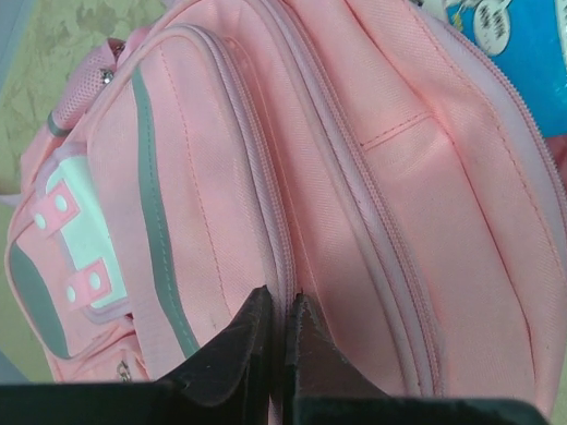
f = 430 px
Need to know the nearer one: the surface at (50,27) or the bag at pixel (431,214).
the bag at pixel (431,214)

